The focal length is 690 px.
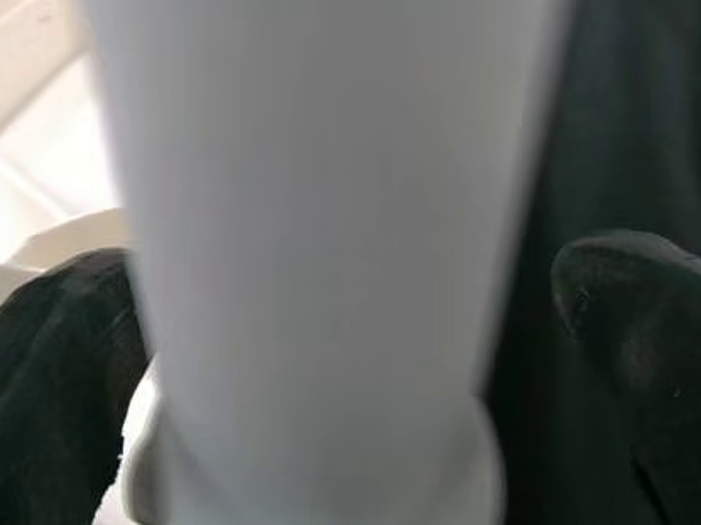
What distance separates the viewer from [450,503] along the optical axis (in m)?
0.074

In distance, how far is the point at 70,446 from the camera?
0.209ft

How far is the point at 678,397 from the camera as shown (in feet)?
0.239

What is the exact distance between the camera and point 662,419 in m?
0.075

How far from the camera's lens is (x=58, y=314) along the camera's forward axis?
0.229 feet

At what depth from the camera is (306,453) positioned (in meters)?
0.062

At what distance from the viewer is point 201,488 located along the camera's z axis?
0.071 m

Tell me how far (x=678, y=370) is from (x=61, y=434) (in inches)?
2.41

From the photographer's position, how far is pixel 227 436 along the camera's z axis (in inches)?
2.52

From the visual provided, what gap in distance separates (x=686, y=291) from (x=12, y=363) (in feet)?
0.231

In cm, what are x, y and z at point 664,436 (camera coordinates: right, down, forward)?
(3.2, 1.8, 7.5)

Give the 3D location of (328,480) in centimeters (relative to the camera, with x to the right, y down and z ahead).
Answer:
(-0.2, 2.0, 6.4)

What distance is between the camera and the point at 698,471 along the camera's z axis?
0.071 meters

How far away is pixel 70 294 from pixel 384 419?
0.035 m

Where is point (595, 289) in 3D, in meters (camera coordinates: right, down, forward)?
(0.032, 0.003, 0.093)

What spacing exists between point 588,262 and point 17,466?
0.240ft
